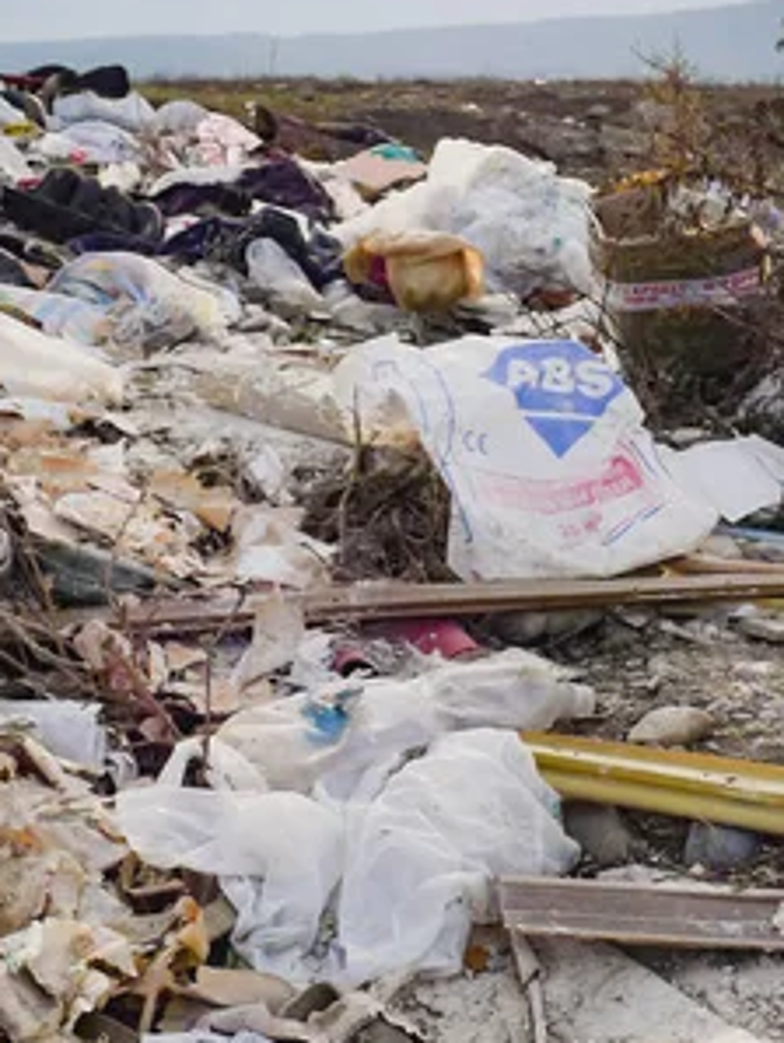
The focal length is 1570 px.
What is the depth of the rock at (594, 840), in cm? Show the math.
Edges: (569, 835), (632, 835)
Real size ≈ 11.5 cm
Size in pixels = 632 - 569 = 63 px
Distance = focal length · real size / size in pixels = 1570 · 11.5 / 63 = 286.6 cm
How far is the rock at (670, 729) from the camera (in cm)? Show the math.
Edges: (631, 727), (714, 729)
Real size ≈ 16.5 cm
Size in pixels = √((714 - 631)² + (729 - 727)²) = 83 px
Distance = focal length · real size / size in pixels = 1570 · 16.5 / 83 = 312.1 cm
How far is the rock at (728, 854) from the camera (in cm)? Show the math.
Edges: (684, 842), (759, 855)
Real size ≈ 13.6 cm
Size in pixels = √((759 - 684)² + (855 - 842)²) = 76 px
Distance = focal length · real size / size in pixels = 1570 · 13.6 / 76 = 280.9 cm
